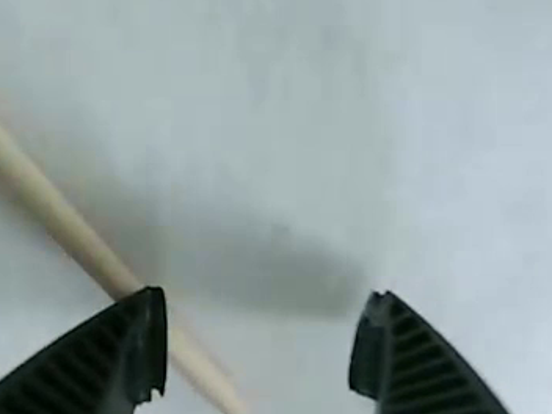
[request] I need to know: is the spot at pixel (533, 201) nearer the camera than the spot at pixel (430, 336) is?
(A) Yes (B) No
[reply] B
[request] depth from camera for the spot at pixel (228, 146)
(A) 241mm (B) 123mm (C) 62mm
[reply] B
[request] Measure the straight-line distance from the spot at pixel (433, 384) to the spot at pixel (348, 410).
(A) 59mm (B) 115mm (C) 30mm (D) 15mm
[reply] A
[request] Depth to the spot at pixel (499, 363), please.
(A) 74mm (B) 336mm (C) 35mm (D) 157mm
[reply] D
